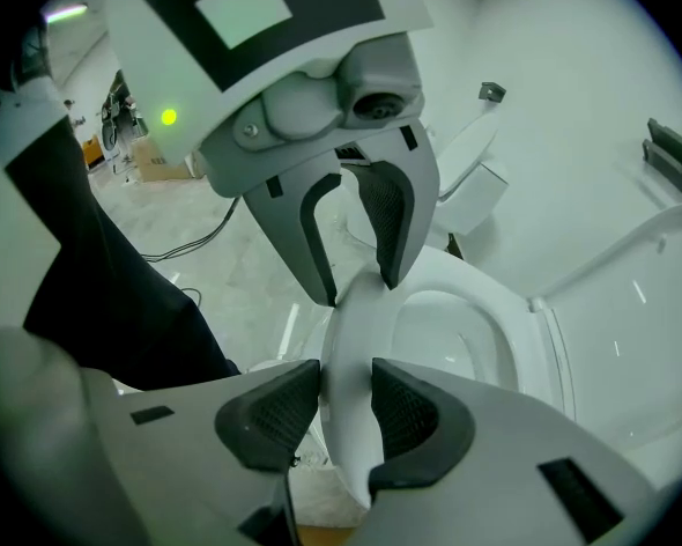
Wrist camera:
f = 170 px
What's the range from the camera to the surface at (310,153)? roughly 8.7 cm
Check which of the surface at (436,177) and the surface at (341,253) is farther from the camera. the surface at (341,253)
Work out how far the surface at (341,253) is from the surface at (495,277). roughly 75.9 cm
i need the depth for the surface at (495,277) roughly 66.3 cm
